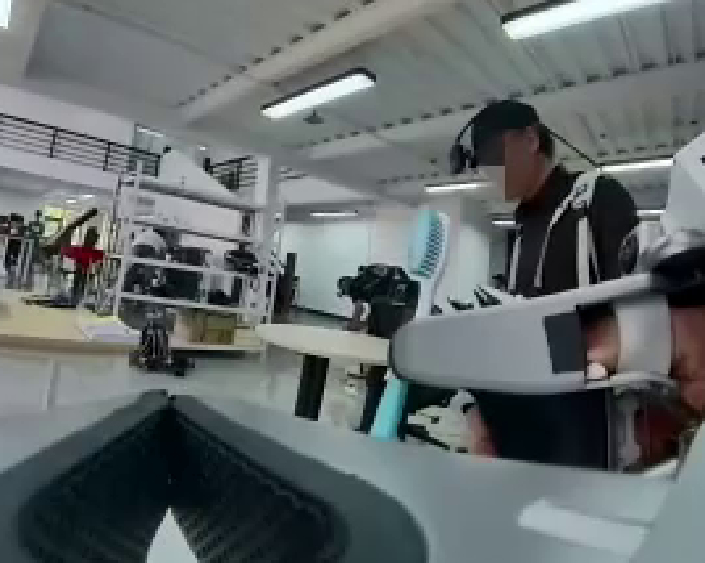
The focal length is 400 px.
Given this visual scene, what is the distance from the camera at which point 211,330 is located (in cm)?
414.7

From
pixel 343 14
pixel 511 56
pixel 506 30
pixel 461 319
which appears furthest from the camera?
pixel 511 56

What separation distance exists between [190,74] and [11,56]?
1.795 metres

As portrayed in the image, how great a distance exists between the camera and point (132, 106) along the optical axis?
11.269ft

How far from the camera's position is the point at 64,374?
8.018 feet

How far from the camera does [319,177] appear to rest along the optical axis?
4713 mm

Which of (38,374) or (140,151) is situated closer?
(38,374)

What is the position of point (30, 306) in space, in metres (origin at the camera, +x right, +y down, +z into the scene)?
(-1.267, 0.161, 1.258)

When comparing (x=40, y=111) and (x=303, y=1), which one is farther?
(x=40, y=111)

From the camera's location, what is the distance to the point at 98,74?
2964mm

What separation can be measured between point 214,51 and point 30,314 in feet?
8.657

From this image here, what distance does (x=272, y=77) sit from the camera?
9.666ft

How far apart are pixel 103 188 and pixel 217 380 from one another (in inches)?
108.69

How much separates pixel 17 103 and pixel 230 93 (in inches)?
102.85

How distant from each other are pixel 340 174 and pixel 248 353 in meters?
2.430

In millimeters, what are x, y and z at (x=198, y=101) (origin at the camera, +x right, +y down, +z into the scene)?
(-1483, -1881, 3635)

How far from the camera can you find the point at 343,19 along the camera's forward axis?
2.414 m

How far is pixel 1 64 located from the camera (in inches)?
88.37

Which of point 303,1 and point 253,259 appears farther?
point 253,259

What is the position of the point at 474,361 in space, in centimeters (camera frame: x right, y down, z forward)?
(4.5, 2.9, 15.9)

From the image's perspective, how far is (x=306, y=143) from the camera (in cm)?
461.8

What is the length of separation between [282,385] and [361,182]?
8.320 feet

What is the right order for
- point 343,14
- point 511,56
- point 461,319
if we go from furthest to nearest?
point 511,56 > point 343,14 > point 461,319
